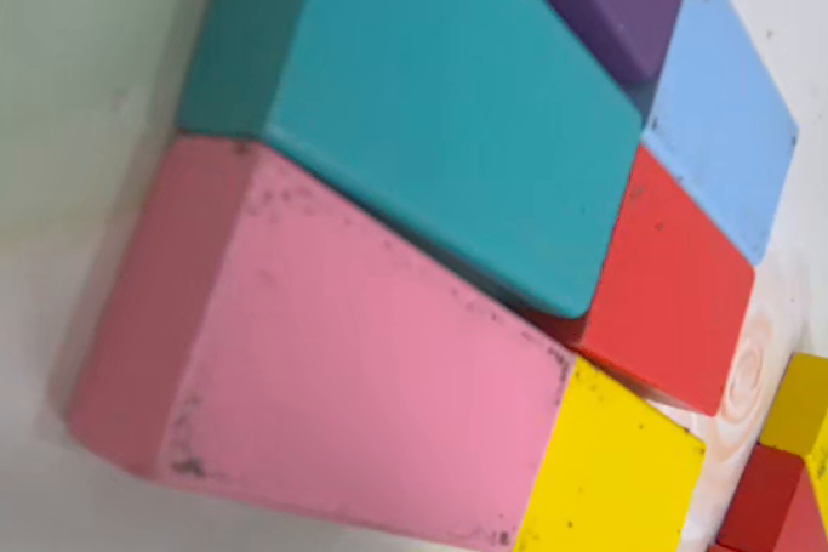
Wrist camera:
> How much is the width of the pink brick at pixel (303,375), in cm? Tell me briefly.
Side to side, the width of the pink brick at pixel (303,375) is about 2.7 cm.
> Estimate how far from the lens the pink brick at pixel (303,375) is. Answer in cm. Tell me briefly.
The range from the camera to the pink brick at pixel (303,375) is 7.7 cm.
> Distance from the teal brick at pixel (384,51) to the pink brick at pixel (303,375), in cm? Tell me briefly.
Straight-line distance, the pink brick at pixel (303,375) to the teal brick at pixel (384,51): 2.9 cm.
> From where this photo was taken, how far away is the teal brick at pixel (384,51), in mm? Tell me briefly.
The teal brick at pixel (384,51) has a depth from the camera of 76 mm.
